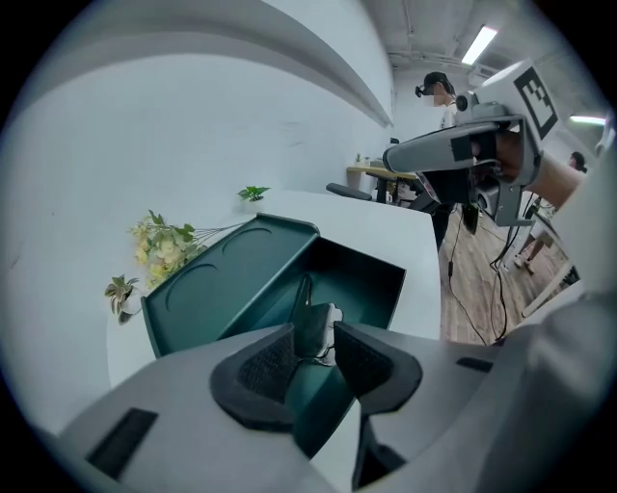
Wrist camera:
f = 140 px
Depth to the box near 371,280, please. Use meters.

0.200 m

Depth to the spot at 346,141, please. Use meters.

1.072 m

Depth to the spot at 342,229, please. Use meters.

0.347 m

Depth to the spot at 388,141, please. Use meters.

2.506 m

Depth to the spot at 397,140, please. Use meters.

2.442 m

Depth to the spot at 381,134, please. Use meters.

2.109 m

